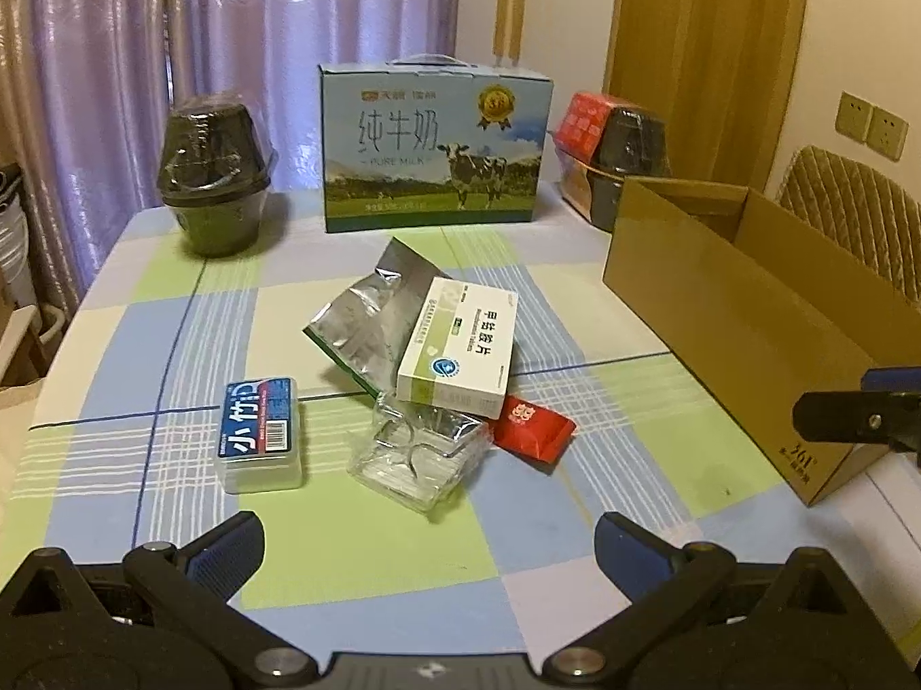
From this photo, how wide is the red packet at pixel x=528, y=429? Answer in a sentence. The real width of the red packet at pixel x=528, y=429 is roughly 1.9 inches.
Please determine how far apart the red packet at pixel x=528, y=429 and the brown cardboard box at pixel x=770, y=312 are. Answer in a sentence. The straight-line distance between the red packet at pixel x=528, y=429 and the brown cardboard box at pixel x=770, y=312 is 8.3 inches.
